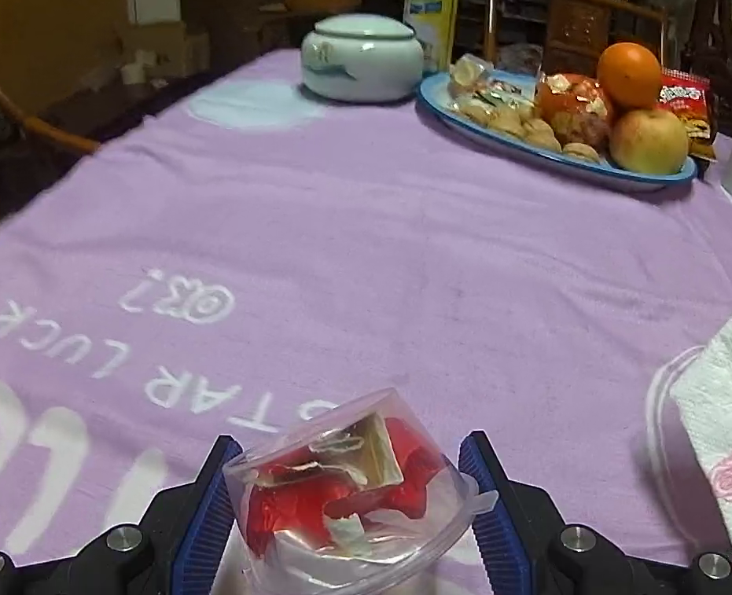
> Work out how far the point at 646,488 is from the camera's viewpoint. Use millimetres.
162 mm, roughly.
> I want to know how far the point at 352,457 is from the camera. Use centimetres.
9 cm.
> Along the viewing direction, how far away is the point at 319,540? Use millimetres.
It's about 81 mm away.
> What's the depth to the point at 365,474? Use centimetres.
The point at 365,474 sits about 9 cm away.
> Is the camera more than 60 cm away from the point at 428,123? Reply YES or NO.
NO
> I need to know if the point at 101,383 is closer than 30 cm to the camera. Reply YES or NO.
YES
